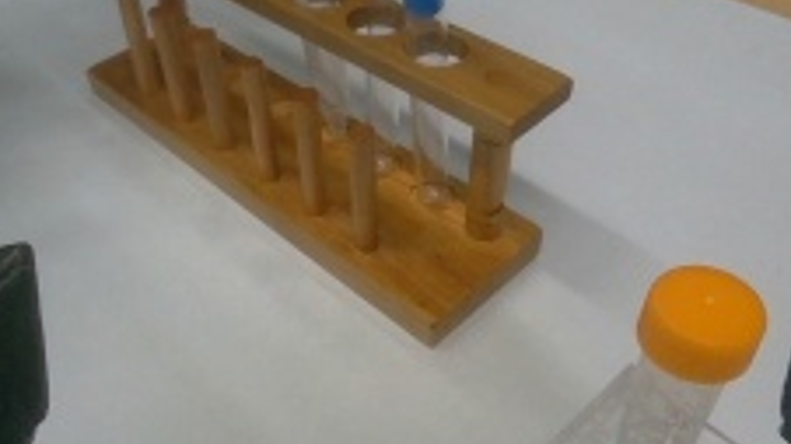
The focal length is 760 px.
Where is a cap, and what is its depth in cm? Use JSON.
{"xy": [705, 316], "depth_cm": 13.8}
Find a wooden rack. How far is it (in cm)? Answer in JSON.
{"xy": [425, 256], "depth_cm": 29.5}
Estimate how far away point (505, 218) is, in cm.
30.8
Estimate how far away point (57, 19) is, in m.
0.470
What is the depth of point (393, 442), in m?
0.256
